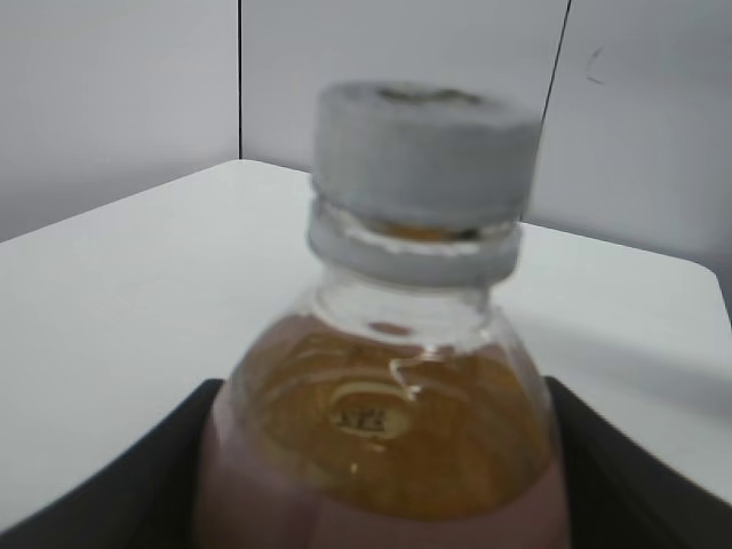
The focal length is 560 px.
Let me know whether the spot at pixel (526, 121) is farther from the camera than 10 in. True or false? True
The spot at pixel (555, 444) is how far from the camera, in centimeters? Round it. Roughly 10 cm
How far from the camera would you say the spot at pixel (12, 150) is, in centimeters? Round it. Roughly 52 cm
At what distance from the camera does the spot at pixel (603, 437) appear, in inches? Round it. Roughly 4 in
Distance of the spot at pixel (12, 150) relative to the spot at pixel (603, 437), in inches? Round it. Roughly 23 in
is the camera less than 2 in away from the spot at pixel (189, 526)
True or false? False
